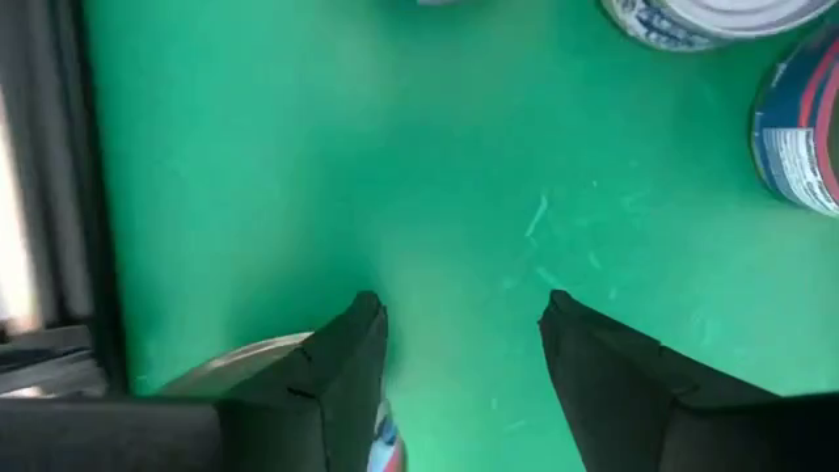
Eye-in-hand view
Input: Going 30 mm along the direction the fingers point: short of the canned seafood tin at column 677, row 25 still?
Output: yes
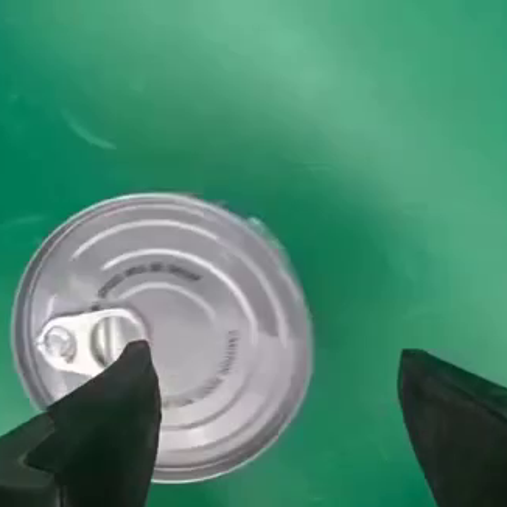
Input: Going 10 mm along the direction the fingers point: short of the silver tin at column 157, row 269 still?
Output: yes
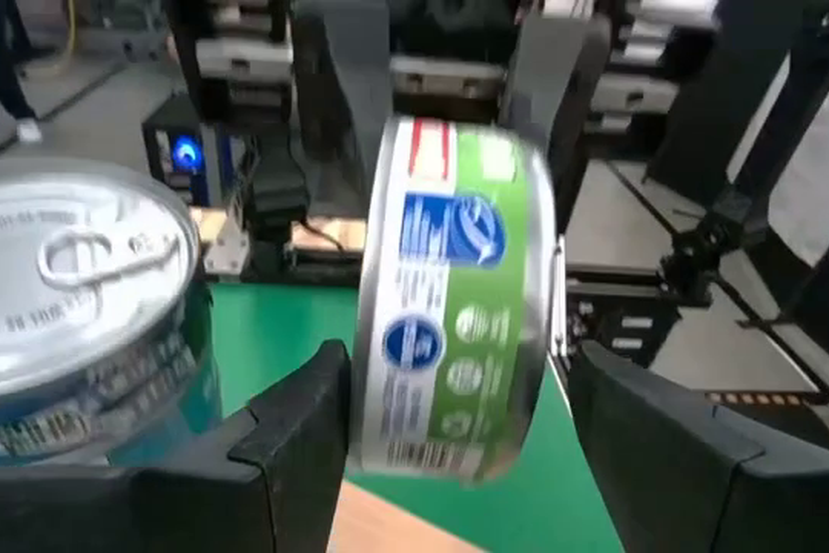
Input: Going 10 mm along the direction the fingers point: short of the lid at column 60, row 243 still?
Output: yes
